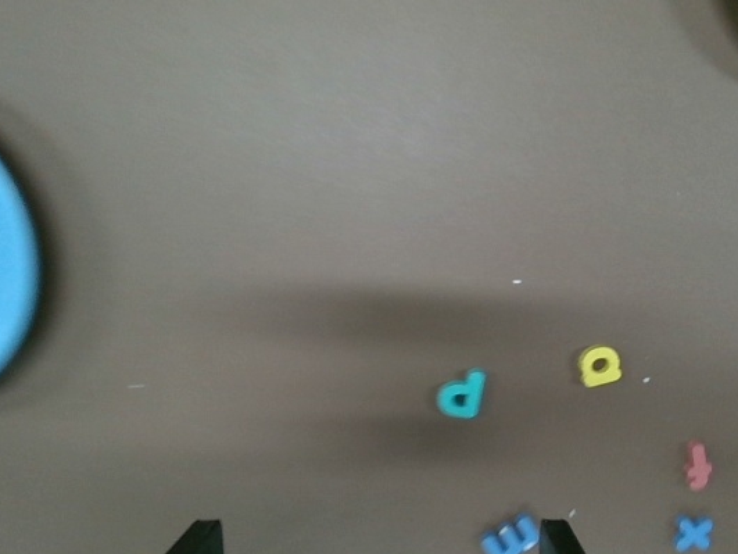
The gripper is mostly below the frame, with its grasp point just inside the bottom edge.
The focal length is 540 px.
[INFO] sideways and up-down fingertip shift to the blue plate located at (3, 253): 228 mm to the left, then 92 mm up
[INFO] the blue plate located at (3, 253) offset from the jaw tips along pointing direction: 151 mm
